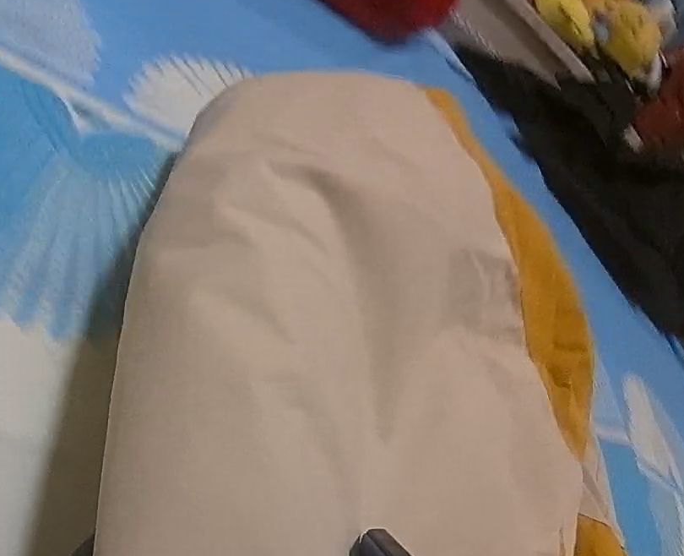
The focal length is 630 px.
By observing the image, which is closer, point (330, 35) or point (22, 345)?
point (22, 345)

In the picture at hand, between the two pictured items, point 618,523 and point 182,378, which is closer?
point 182,378

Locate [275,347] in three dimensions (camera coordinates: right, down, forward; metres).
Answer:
(-0.016, 0.016, 0.148)

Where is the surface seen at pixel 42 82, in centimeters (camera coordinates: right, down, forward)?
(-15.9, -11.5, 30.8)

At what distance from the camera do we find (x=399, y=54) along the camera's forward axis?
0.788 meters

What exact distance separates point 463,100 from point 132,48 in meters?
0.579

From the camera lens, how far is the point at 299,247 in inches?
6.67

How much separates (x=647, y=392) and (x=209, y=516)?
0.800 metres

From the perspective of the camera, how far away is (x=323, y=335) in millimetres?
157

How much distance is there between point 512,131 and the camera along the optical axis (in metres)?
0.981

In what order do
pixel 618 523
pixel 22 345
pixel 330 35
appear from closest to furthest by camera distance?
pixel 22 345 < pixel 618 523 < pixel 330 35

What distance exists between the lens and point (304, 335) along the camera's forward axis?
0.154 meters

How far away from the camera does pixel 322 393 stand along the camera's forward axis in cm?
14.7

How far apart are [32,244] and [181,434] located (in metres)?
0.155

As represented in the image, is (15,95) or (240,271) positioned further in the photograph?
(15,95)

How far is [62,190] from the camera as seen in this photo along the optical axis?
10.67 inches

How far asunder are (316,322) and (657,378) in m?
0.854

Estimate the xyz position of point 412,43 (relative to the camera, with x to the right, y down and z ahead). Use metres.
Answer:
(0.109, -0.341, 0.865)

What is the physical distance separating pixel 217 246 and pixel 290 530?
0.076 metres

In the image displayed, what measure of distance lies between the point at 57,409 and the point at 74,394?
0.034ft

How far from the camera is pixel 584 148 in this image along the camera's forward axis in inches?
39.85

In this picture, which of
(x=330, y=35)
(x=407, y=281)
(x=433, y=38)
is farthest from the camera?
(x=433, y=38)

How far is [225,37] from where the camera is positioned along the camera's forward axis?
0.491m
